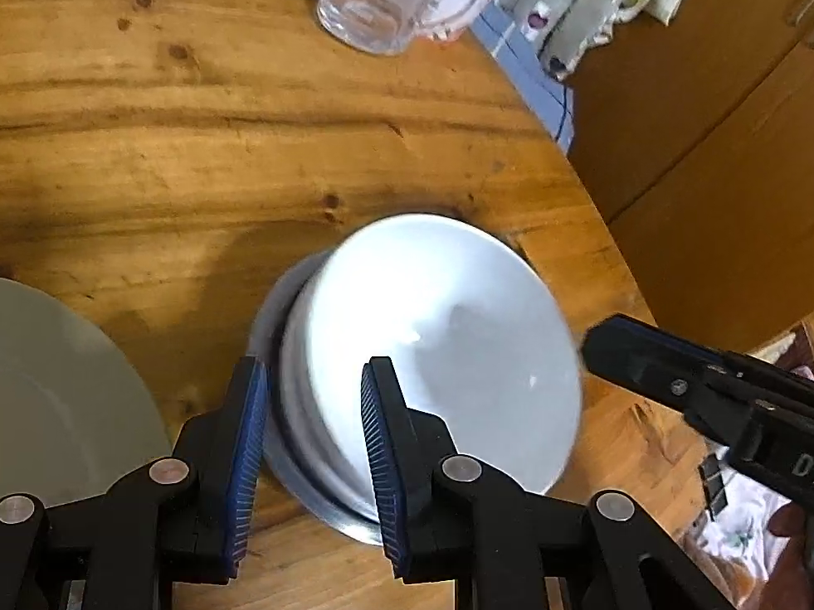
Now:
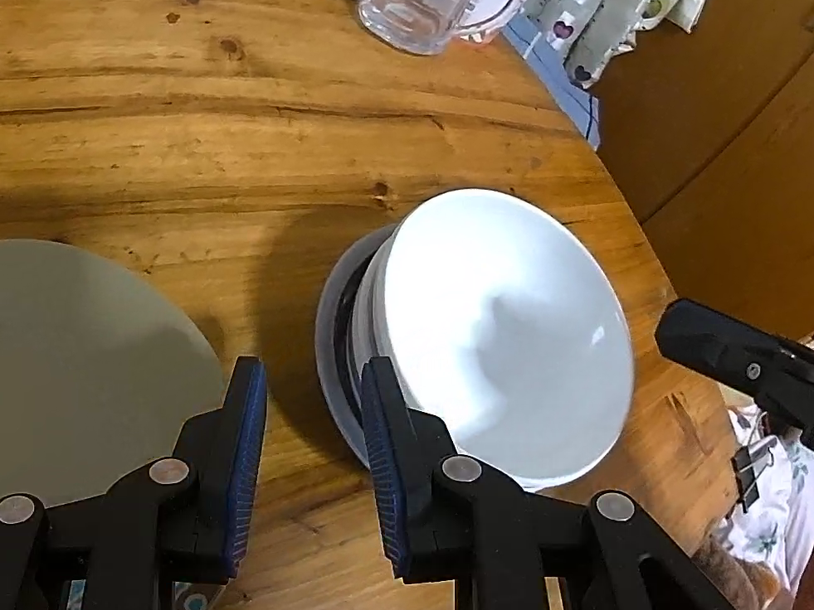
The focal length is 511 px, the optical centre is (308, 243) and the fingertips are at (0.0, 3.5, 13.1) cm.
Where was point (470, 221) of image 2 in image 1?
[406, 246]
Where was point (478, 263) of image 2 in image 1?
[418, 290]
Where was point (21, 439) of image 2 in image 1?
out of view
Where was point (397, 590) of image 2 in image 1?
out of view
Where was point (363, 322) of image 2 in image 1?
[292, 353]
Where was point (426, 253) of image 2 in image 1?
[360, 278]
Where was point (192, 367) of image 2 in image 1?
[129, 397]
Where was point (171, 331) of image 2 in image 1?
[105, 364]
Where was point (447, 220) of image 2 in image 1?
[380, 247]
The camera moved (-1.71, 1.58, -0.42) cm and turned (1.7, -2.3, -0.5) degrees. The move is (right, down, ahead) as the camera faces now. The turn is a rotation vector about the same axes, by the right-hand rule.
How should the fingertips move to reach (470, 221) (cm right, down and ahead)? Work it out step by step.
Same point in image 1: (406, 246)
Lens distortion: small
With the camera's turn undone = (406, 246) rotated by (-1.7, 2.3, 0.5) degrees = (427, 262)
Parallax in x = 427 − 470 = -43 px
Pixels from centre = 427 − 308 = 119 px
Depth = (focal length × move right − pixels from centre × move ahead) ÷ parallax = (511 × (-1.71) − 119 × (-0.42)) ÷ (-43) = (-873.81 − (-49.98)) ÷ (-43) = -823.83 ÷ (-43) = 19.2 cm
Right of the camera ≈ 6.3 cm
Down from the camera ≈ -0.8 cm
Offset = (right, down, depth) − fingertips = (6.3, -0.8, 19.2) − (0.0, 3.5, 13.1) = (6.3, -4.3, 6.1) cm
Between the fingers? no
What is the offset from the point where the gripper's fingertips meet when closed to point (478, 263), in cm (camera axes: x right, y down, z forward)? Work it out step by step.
Same point in image 1: (418, 290)
Lens distortion: small
With the camera's turn undone = (418, 290) rotated by (-1.7, 2.3, 0.5) degrees = (440, 307)
Parallax in y = 307 − 263 = 44 px
Pixels from centre = 307 − 243 = 64 px
Depth = (focal length × move down − pixels from centre × move ahead) ÷ parallax = (511 × 1.58 − 64 × (-0.42)) ÷ 44 = (807.38 − (-26.88)) ÷ 44 = 834.26 ÷ 44 = 19.0 cm
Right of the camera ≈ 6.6 cm
Down from the camera ≈ 0.8 cm
Offset = (right, down, depth) − fingertips = (6.6, 0.8, 19.0) − (0.0, 3.5, 13.1) = (6.6, -2.7, 5.9) cm
Between the fingers? no
